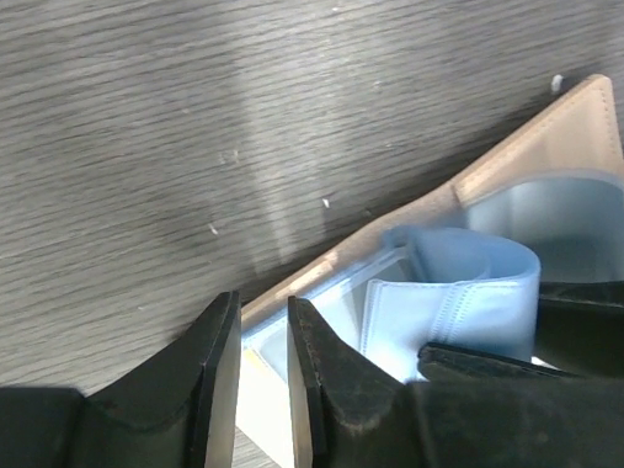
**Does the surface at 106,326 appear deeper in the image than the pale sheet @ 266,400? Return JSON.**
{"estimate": false}

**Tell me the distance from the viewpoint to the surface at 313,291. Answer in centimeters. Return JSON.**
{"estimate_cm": 16.6}

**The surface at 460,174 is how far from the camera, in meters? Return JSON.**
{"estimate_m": 0.166}

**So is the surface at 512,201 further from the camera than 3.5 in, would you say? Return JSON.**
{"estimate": true}

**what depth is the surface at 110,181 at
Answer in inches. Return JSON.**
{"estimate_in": 5.3}

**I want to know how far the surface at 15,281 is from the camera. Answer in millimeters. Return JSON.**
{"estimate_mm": 139}

